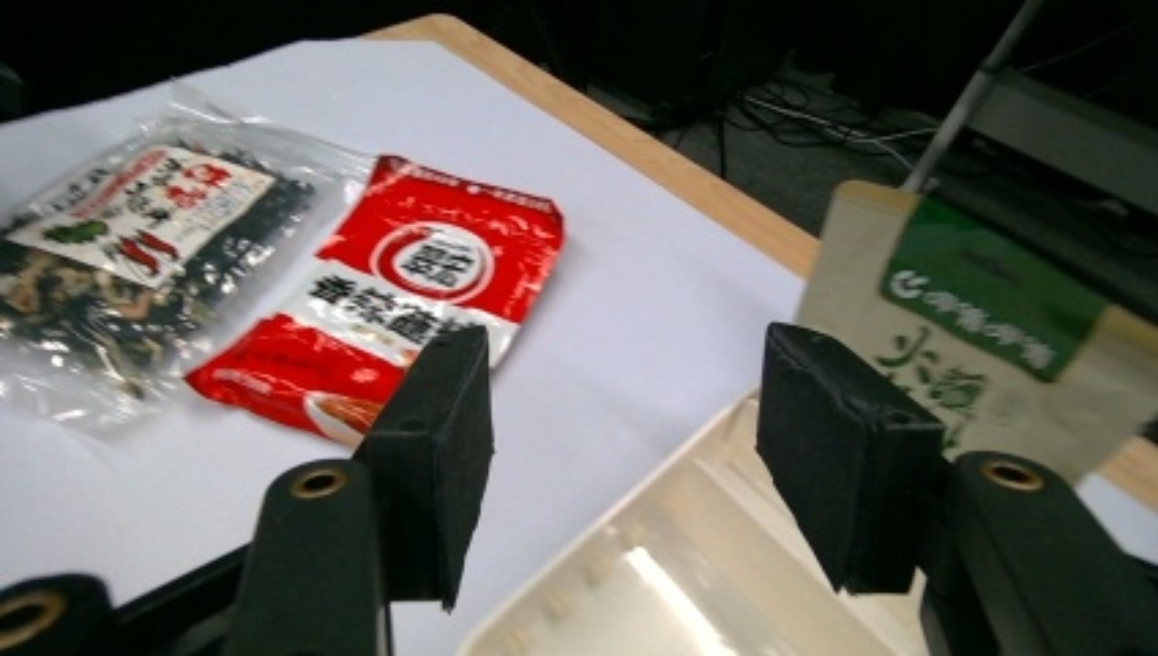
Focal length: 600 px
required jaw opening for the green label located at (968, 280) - 4.1 cm
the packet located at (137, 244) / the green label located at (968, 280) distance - 44.8 cm
